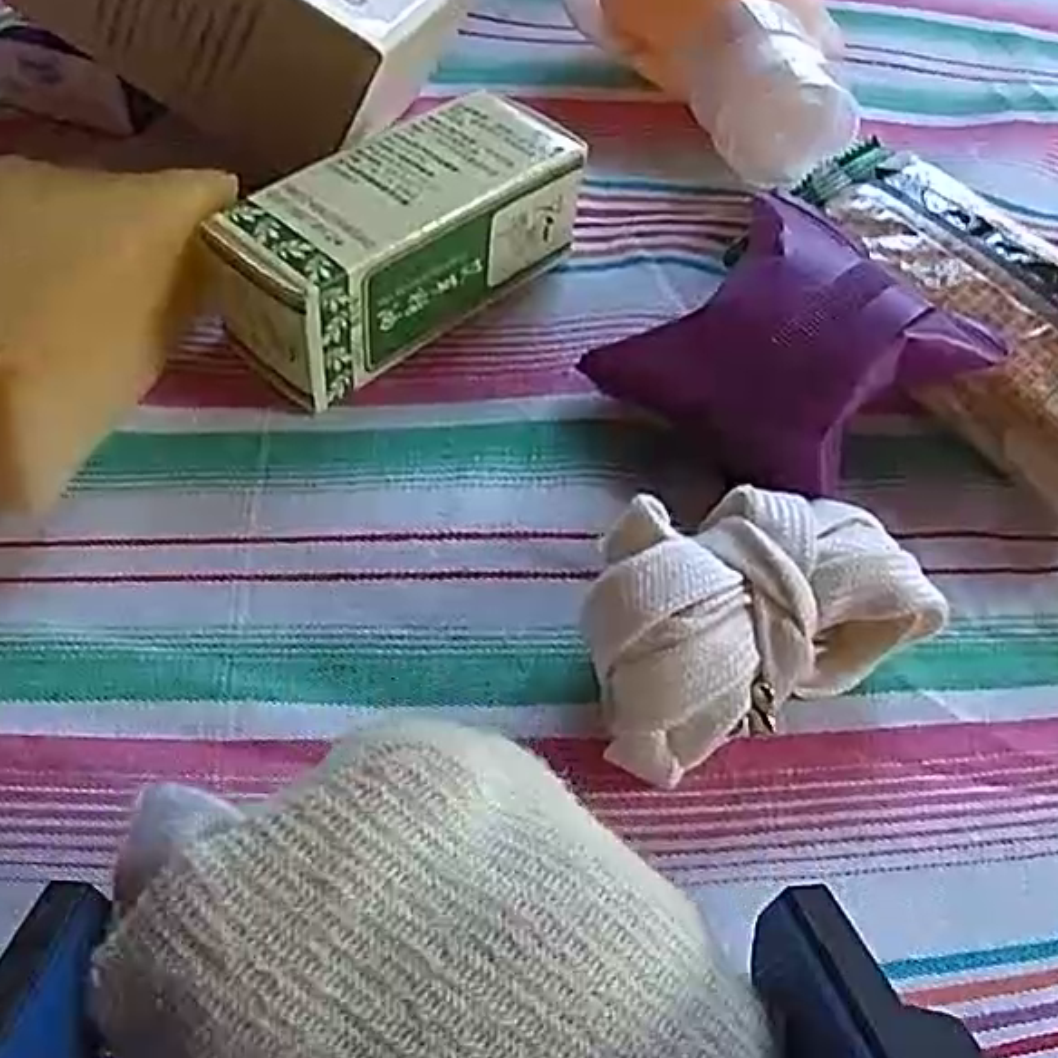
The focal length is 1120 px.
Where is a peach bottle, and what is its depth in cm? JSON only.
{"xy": [734, 44], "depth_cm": 22.9}
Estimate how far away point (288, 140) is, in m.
0.226
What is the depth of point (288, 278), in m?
0.181
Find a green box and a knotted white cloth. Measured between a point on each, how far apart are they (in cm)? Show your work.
Green box: at (399, 243), depth ≈ 18.7 cm
Knotted white cloth: at (743, 624), depth ≈ 15.2 cm
Offset in the image plane ≈ 8.2 cm
Depth offset = 18.7 - 15.2 = 3.5 cm
Straight-line distance = sqrt(offset in the image plane^2 + depth offset^2) = sqrt(8.2^2 + 3.5^2) = 8.9 cm
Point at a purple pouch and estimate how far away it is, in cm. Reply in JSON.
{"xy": [788, 352], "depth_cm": 17.6}
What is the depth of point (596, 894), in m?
0.103
